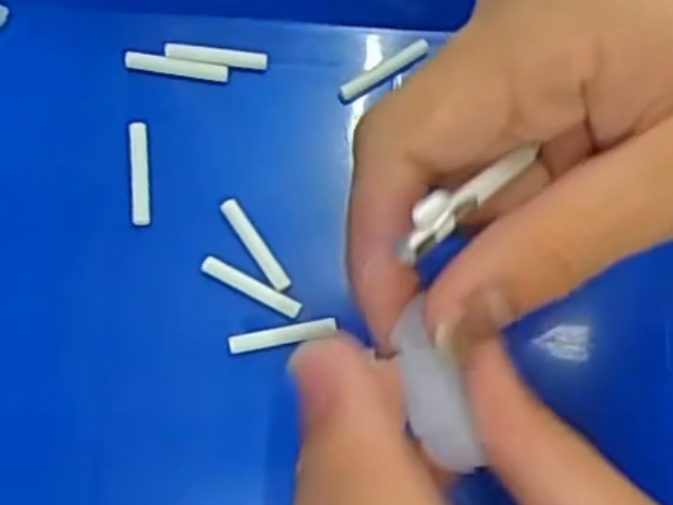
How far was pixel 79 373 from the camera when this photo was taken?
28.5 cm

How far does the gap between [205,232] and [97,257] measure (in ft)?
0.117

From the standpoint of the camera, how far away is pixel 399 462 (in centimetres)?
13.8

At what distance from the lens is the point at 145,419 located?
0.925ft

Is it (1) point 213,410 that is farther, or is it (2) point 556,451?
(1) point 213,410

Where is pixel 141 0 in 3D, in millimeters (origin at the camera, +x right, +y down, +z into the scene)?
(-65, -83, 305)

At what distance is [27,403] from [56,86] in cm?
10.4

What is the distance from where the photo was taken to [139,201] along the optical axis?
0.293 m

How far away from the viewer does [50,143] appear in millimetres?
297

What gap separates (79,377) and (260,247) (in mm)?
70

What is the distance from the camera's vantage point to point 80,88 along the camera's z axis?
30.2cm

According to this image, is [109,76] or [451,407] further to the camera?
[109,76]

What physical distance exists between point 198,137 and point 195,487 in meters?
0.112

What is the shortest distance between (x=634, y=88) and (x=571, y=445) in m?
0.072

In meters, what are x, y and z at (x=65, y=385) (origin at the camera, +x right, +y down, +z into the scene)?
(-0.085, 0.042, 0.284)

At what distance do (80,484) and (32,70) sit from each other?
13.6 cm

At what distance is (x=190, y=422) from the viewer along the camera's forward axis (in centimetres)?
28.1

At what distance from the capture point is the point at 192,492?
0.906 ft

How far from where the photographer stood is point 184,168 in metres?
0.296

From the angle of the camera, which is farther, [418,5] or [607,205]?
[418,5]

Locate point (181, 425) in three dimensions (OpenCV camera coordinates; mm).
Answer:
(-48, 54, 281)
